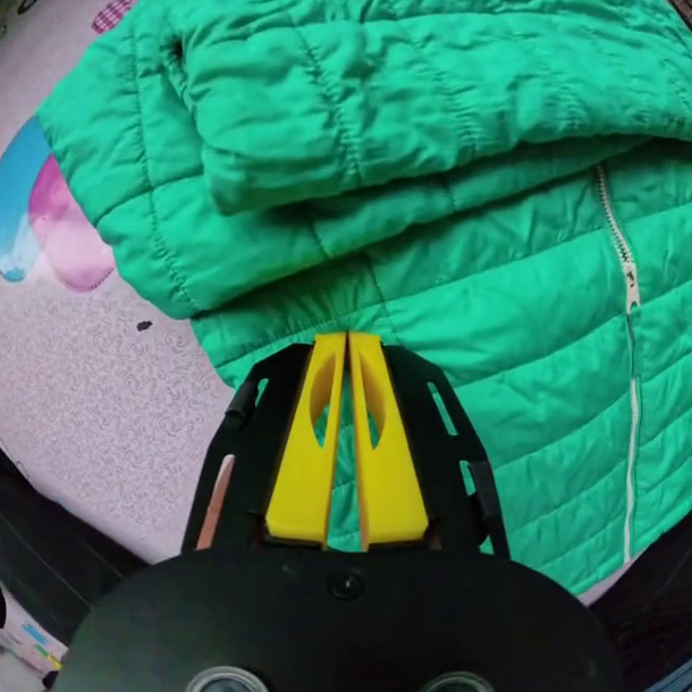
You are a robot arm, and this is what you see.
Guess how far the spot at pixel (x=222, y=377) is from the lens.
Answer:
Looks like 148 mm.
What is the distance between the camera and the spot at pixel (x=158, y=442)?
Answer:
Its depth is about 189 mm.
From this vantage point, how far off is the spot at pixel (x=584, y=311)?
Answer:
The camera is 148 mm from the spot at pixel (x=584, y=311).
Work out how far the spot at pixel (x=101, y=536) is from the camera's viewpoint.
Answer:
The depth is 196 mm.
Is the spot at pixel (x=210, y=399) nearer than 100 mm to the camera or not?
Answer:
Nope.
From where this photo was taken, how far away is the spot at pixel (x=267, y=77)?
Answer:
Somewhere near 88 mm.
